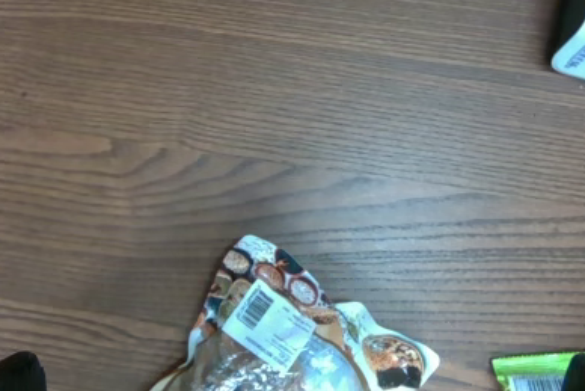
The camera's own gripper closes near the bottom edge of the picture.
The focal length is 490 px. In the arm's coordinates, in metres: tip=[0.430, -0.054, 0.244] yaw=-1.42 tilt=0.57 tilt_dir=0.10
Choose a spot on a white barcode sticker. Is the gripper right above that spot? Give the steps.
White barcode sticker: pixel (266, 325)
Where the gripper would land: (284, 298)
Offset right in the image ≈ -0.012 m
Offset up in the image ≈ -0.016 m
Image right, in the arm's axes = (cos(yaw), sin(yaw)) = (cos(-1.42), sin(-1.42)) = (0.150, -0.989)
Image up, in the arm's axes = (-sin(yaw), cos(yaw)) = (0.989, 0.150)
Move = offset right × image right + offset up × image up = -0.012 × (0.150, -0.989) + (-0.016) × (0.989, 0.150) = (-0.018, 0.009) m
New position = tip + move = (0.430, -0.054) + (-0.018, 0.009) = (0.412, -0.045) m
Length of the move = √((-0.018)² + 0.009²) = 0.02012 m
Lined up (within 0.02 m)? 0.02012 ≥ 0.02, so no
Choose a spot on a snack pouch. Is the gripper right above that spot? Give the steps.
Snack pouch: pixel (296, 379)
Where the gripper would land: (284, 298)
Offset right in the image ≈ 0.008 m
Offset up in the image ≈ -0.049 m
Image right, in the arm's axes = (cos(yaw), sin(yaw)) = (cos(-1.42), sin(-1.42)) = (0.150, -0.989)
Image up, in the arm's axes = (-sin(yaw), cos(yaw)) = (0.989, 0.150)
Move = offset right × image right + offset up × image up = 0.008 × (0.150, -0.989) + (-0.049) × (0.989, 0.150) = (-0.047, -0.015) m
New position = tip + move = (0.430, -0.054) + (-0.047, -0.015) = (0.383, -0.069) m
Length of the move = √((-0.047)² + (-0.015)²) = 0.049 m
Lined up (within 0.02 m)? 0.049 ≥ 0.02, so no
